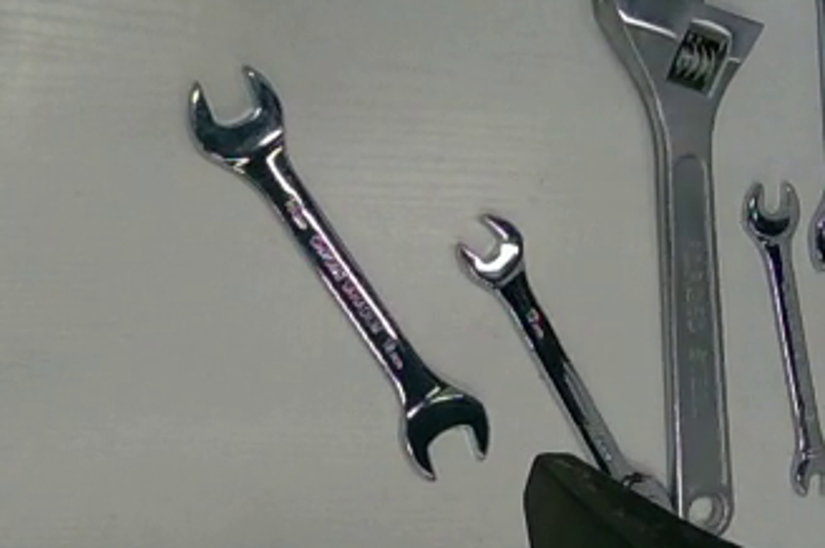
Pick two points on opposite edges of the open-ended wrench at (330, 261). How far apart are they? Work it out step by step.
Physical size ≈ 13.8 cm
Edges: (236, 118), (443, 433)
Apparent size = √((443 − 236)² + (433 − 118)²) = 377 px
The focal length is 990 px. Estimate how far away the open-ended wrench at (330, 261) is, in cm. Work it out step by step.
Depth = focal length × physical size / apparent size = 990 × 13.8 / 377 = 36.2 cm
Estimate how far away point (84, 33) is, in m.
0.322
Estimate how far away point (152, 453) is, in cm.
34.7
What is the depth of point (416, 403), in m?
0.367
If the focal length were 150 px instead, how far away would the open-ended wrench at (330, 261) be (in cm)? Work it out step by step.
Depth = focal length × physical size / apparent size = 150 × 13.8 / 377 = 5.5 cm
